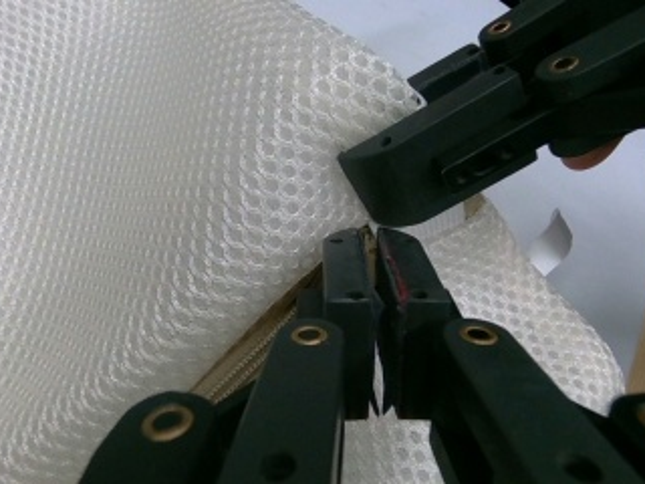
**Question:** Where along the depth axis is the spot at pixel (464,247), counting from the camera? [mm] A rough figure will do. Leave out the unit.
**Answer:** 132

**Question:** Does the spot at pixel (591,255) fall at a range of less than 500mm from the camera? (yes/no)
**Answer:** yes

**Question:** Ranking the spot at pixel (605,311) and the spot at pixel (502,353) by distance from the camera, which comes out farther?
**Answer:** spot at pixel (605,311)

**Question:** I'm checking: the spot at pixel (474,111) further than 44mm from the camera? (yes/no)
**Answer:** yes

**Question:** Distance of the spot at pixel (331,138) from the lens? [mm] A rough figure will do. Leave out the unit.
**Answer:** 116

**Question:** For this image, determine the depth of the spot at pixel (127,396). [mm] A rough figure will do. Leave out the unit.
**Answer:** 106

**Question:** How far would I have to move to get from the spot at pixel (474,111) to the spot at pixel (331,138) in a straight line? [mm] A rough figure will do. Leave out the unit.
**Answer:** 37

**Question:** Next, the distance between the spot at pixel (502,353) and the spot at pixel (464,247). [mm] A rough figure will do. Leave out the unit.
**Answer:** 72

